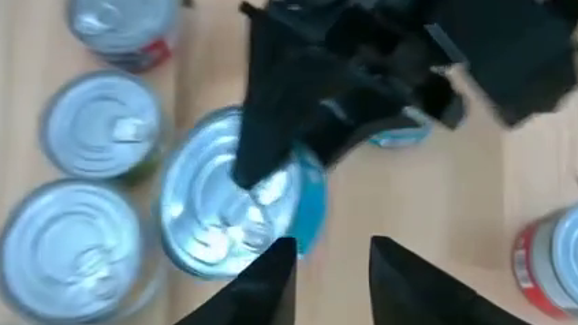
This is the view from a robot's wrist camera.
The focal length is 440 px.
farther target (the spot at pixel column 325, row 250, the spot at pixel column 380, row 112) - the spot at pixel column 325, row 250
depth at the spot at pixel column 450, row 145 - 15.3 in
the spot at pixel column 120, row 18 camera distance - 13.4 in
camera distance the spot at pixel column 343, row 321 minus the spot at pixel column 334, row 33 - 6.8 in
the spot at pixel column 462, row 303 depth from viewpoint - 2.8 in
